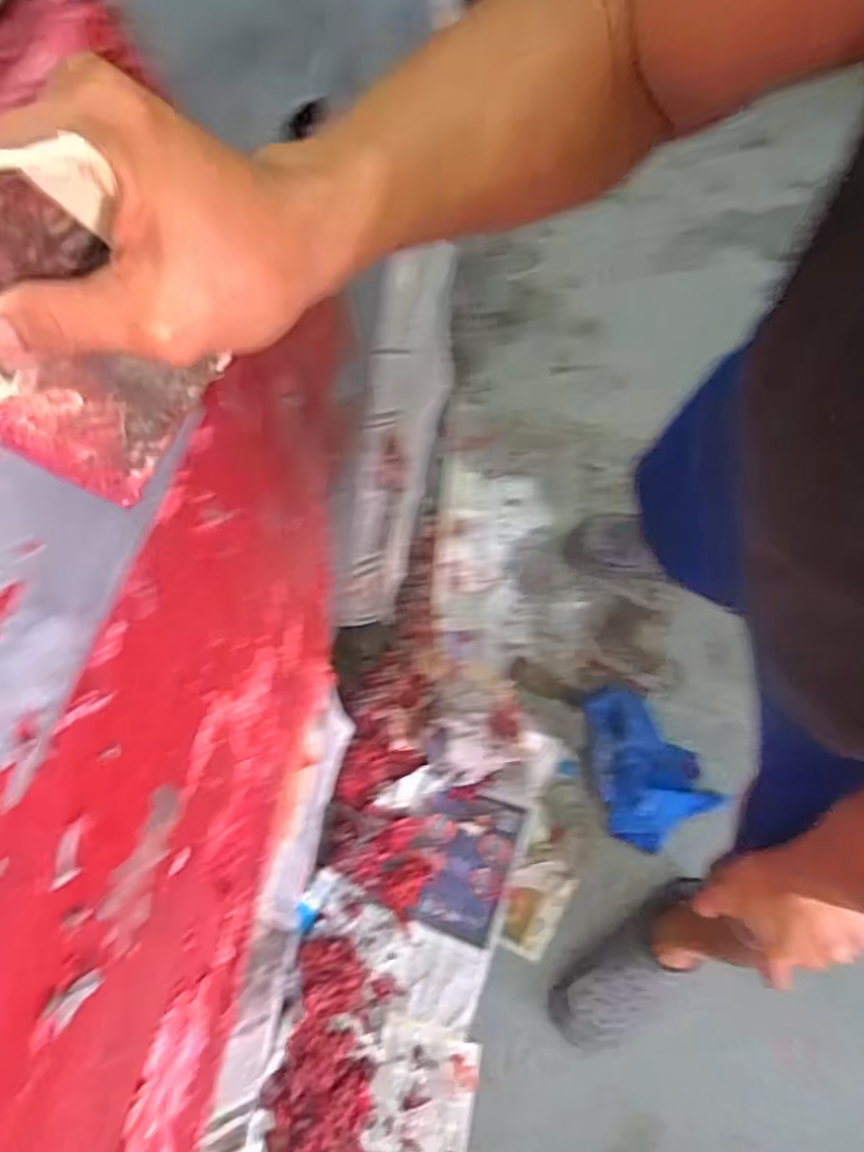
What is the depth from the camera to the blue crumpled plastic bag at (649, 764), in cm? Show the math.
Opposite edges: (584, 699), (678, 831)
Real size parallel to the image plane ~ 24.7 cm
Apparent size = sqrt((678 - 584)**2 + (831 - 699)**2) = 162 px
Focal length ~ 700 px
Distance = focal length * real size / apparent size = 700 * 24.7 / 162 = 106.7 cm
